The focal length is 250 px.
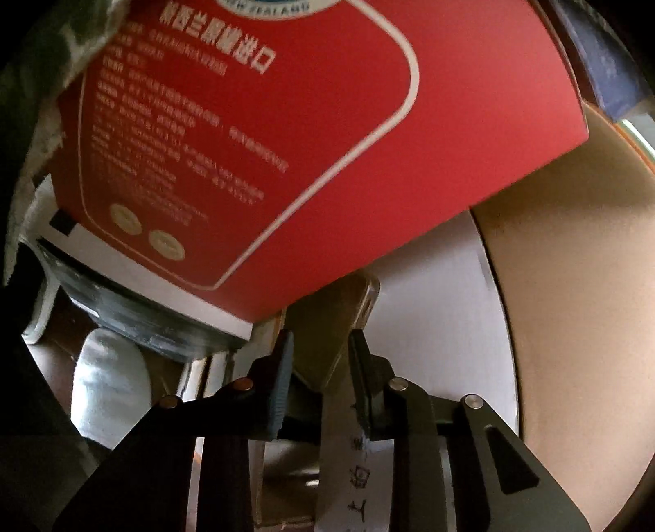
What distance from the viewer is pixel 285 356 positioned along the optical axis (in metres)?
0.104

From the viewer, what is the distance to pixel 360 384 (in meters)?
0.078

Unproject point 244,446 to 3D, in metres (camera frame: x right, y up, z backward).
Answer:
(-0.022, -0.051, -0.058)

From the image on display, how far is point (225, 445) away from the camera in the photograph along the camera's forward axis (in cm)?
5.6

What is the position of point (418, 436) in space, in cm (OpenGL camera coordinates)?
(2.4, -4.0, -4.9)

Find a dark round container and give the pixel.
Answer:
(143,310)

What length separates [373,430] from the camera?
0.193 feet

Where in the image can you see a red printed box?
(287,143)

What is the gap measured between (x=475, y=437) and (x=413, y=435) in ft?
0.062

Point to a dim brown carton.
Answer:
(572, 306)

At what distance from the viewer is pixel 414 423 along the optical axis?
0.175 feet

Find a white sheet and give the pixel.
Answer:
[429,327]

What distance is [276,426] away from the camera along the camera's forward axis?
0.071m

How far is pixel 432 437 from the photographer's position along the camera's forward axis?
0.159ft

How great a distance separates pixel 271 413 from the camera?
73mm
